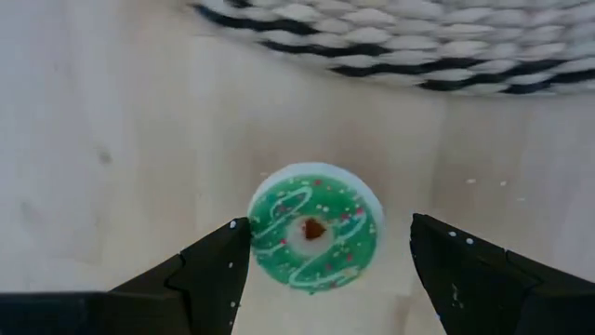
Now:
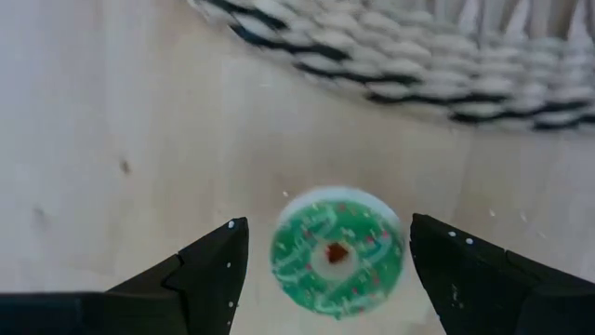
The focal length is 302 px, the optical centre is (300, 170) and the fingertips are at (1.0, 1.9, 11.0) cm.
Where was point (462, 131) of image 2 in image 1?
[435, 99]
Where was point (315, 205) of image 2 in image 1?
[291, 179]
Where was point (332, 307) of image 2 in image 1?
[306, 282]
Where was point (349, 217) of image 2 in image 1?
[324, 193]
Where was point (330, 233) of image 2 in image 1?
[306, 208]
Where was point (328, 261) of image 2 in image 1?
[304, 237]
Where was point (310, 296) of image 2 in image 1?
[285, 270]
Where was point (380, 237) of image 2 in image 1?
[355, 214]
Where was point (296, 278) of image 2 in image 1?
[270, 251]
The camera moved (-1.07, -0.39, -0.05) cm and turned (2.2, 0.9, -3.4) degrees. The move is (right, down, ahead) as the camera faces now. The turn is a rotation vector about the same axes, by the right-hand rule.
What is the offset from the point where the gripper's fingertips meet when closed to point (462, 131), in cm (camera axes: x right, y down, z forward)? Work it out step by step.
In image 1: (435, 99)
Lens distortion: small
Without the rotation = (435, 99) rotated by (-2.2, -0.9, 3.4) degrees = (432, 119)
Parallax in x = 432 − 462 = -30 px
Pixels from centre = 432 − 300 = 132 px
Depth = (focal length × move right − pixels from centre × move ahead) ÷ parallax = (302 × (-1.07) − 132 × (-0.05)) ÷ (-30) = (-323.14 − (-6.6)) ÷ (-30) = -316.54 ÷ (-30) = 10.6 cm
Right of the camera = (x − centre x) × depth ÷ focal length = (462 − 300) × 10.6 ÷ 302 = 5.7 cm
Down from the camera = (y − centre y) × depth ÷ focal length = (131 − 170) × 10.6 ÷ 302 = -1.4 cm
From the fingertips = (right, down, depth) − fingertips = (5.7, -1.4, 10.6) − (1.0, 1.9, 11.0) = (4.7, -3.3, -0.4) cm
Between the fingers? no
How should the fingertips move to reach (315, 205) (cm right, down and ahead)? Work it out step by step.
In image 1: (291, 179)
Lens distortion: small
Without the rotation = (291, 179) rotated by (-2.2, -0.9, 3.4) degrees = (285, 190)
Parallax in x = 285 − 315 = -30 px
Pixels from centre = 285 − 300 = -15 px
Depth = (focal length × move right − pixels from centre × move ahead) ÷ parallax = (302 × (-1.07) − (-15) × (-0.05)) ÷ (-30) = (-323.14 − 0.75) ÷ (-30) = -323.89 ÷ (-30) = 10.8 cm
Right of the camera = (x − centre x) × depth ÷ focal length = (315 − 300) × 10.8 ÷ 302 = 0.5 cm
Down from the camera = (y − centre y) × depth ÷ focal length = (205 − 170) × 10.8 ÷ 302 = 1.3 cm
From the fingertips = (right, down, depth) − fingertips = (0.5, 1.3, 10.8) − (1.0, 1.9, 11.0) = (-0.5, -0.6, -0.2) cm
Between the fingers? yes
